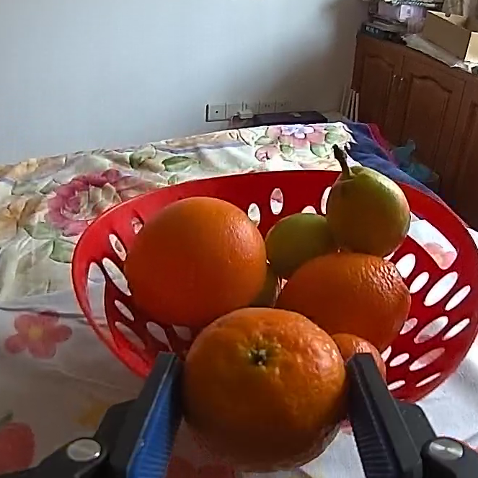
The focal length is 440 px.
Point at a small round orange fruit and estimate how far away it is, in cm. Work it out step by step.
Pixel: (345, 291)
Edges: (299, 267), (404, 320)
Span in pixels = sqrt((404 - 299)^2 + (320 - 267)^2) = 118 px
Actual span: about 7.4 cm
Depth = focal length * actual span / span in pixels = 440 * 7.4 / 118 = 27.6 cm
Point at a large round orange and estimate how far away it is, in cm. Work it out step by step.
Pixel: (197, 262)
Edges: (131, 290), (258, 231)
Span in pixels = sqrt((258 - 131)^2 + (290 - 231)^2) = 140 px
Actual span: about 8.2 cm
Depth = focal length * actual span / span in pixels = 440 * 8.2 / 140 = 25.8 cm
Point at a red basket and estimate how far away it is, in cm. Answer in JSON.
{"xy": [445, 311], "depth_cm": 26.3}
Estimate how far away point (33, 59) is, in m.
1.544
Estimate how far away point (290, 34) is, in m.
1.904
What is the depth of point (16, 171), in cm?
106.5
